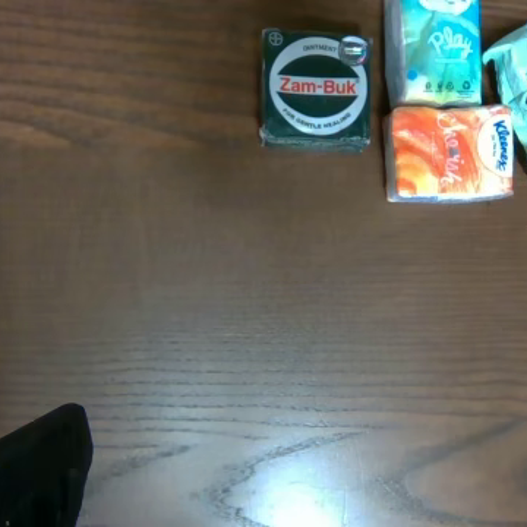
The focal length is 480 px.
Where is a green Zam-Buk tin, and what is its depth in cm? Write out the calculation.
Pixel: (316, 63)
Edge pixels: (315, 148), (317, 32)
Size in pixels = sqrt((317 - 315)^2 + (148 - 32)^2) = 116 px
Real size: about 6.6 cm
Distance from the camera = focal length * real size / size in pixels = 480 * 6.6 / 116 = 27.3 cm
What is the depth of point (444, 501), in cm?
31.2
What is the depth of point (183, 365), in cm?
28.8
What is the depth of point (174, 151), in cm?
28.4
